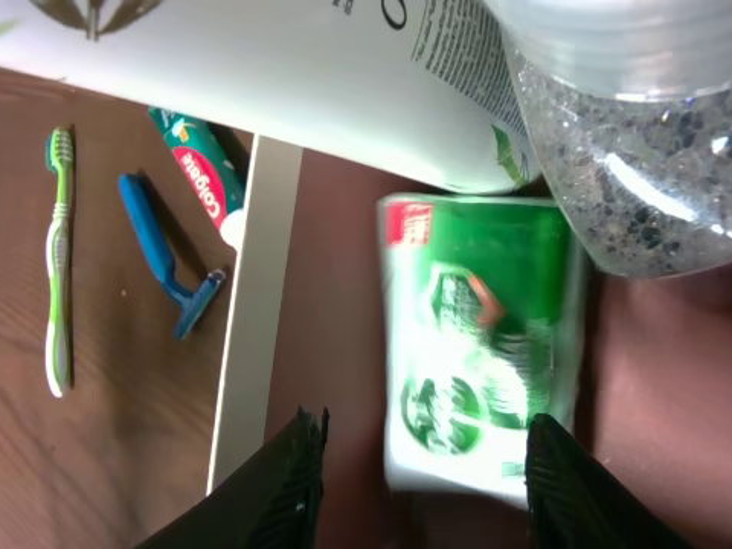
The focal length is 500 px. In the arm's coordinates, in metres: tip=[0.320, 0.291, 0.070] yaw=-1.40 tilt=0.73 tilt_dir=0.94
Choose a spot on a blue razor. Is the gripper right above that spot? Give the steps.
Blue razor: pixel (192, 299)
Where the gripper would land: (512, 414)
Gap right in the picture ≈ -0.178 m
Gap up in the picture ≈ 0.033 m
Picture right, in the arm's axes = (cos(yaw), sin(yaw)) = (cos(-1.40), sin(-1.40)) = (0.170, -0.985)
Picture up, in the arm's axes = (-sin(yaw), cos(yaw)) = (0.985, 0.170)
Move = gap right · picture right + gap up · picture up = -0.178 · (0.170, -0.985) + 0.033 · (0.985, 0.170) = (0.002, 0.181) m
Target = tip + move = (0.320, 0.291) + (0.002, 0.181) = (0.322, 0.472) m
Distance to move = √(0.002² + 0.181²) = 0.181 m
Lined up (within 0.02 m)? 0.181 ≥ 0.02, so no
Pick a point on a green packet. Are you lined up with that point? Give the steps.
Green packet: pixel (484, 260)
Where the gripper would land: (512, 414)
Gap right in the picture ≈ -0.004 m
Gap up in the picture ≈ 0.041 m
Picture right, in the arm's axes = (cos(yaw), sin(yaw)) = (cos(-1.40), sin(-1.40)) = (0.170, -0.985)
Picture up, in the arm's axes = (-sin(yaw), cos(yaw)) = (0.985, 0.170)
Move = gap right · picture right + gap up · picture up = -0.004 · (0.170, -0.985) + 0.041 · (0.985, 0.170) = (0.040, 0.011) m
Target = tip + move = (0.320, 0.291) + (0.040, 0.011) = (0.360, 0.302) m
Distance to move = √(0.040² + 0.011²) = 0.041 m
Lined up (within 0.02 m)? 0.041 ≥ 0.02, so no
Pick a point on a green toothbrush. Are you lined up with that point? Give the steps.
Green toothbrush: pixel (60, 142)
Where the gripper would land: (512, 414)
Gap right in the picture ≈ -0.342 m
Gap up in the picture ≈ 0.142 m
Picture right, in the arm's axes = (cos(yaw), sin(yaw)) = (cos(-1.40), sin(-1.40)) = (0.170, -0.985)
Picture up, in the arm's axes = (-sin(yaw), cos(yaw)) = (0.985, 0.170)
Move = gap right · picture right + gap up · picture up = -0.342 · (0.170, -0.985) + 0.142 · (0.985, 0.170) = (0.082, 0.361) m
Target = tip + move = (0.320, 0.291) + (0.082, 0.361) = (0.402, 0.652) m
Distance to move = √(0.082² + 0.361²) = 0.370 m
Lined up (within 0.02 m)? 0.370 ≥ 0.02, so no
